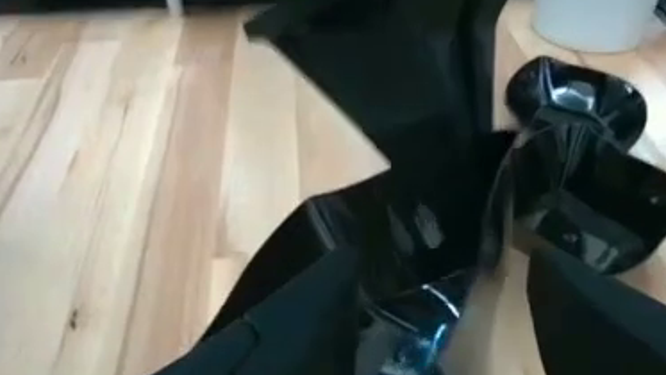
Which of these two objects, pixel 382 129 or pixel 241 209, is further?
pixel 241 209

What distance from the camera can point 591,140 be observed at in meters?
0.292

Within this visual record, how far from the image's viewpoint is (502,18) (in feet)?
1.575

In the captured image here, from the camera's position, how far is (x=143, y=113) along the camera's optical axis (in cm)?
39.0

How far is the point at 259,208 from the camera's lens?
0.317 m

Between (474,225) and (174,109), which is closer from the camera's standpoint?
(474,225)

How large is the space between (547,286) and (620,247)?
197 mm

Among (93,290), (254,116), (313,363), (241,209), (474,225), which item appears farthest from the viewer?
(254,116)

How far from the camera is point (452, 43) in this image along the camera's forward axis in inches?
5.54

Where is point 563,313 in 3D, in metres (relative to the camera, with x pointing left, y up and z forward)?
(-0.036, -0.019, 0.086)

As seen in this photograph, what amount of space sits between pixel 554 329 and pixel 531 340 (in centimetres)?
17.0

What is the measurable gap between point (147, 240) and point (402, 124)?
19.5cm

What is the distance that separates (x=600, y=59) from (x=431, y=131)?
34.6 centimetres

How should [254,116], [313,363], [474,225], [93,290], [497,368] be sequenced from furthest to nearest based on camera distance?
[254,116]
[93,290]
[497,368]
[474,225]
[313,363]

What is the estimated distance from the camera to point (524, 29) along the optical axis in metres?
0.465

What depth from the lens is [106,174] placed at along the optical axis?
13.54 inches

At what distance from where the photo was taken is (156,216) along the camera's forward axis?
1.037 ft

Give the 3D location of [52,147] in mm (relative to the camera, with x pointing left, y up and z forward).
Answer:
(167, 24, 365)

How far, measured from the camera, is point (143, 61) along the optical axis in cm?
44.2

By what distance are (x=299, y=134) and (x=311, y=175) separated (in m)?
0.040

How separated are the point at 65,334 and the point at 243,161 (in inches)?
5.18

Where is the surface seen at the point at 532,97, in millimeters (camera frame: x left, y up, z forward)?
(-124, 56, 347)

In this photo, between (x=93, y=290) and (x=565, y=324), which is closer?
(x=565, y=324)
